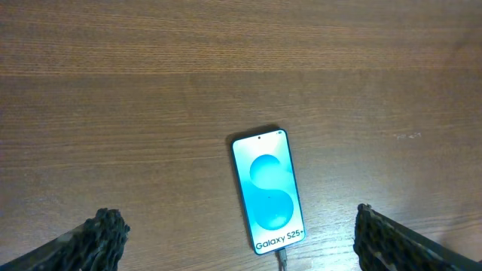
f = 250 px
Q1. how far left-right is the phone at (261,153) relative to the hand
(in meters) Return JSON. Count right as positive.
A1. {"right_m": 0.026}

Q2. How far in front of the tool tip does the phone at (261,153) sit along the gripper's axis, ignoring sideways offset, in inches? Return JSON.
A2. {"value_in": 7.8}

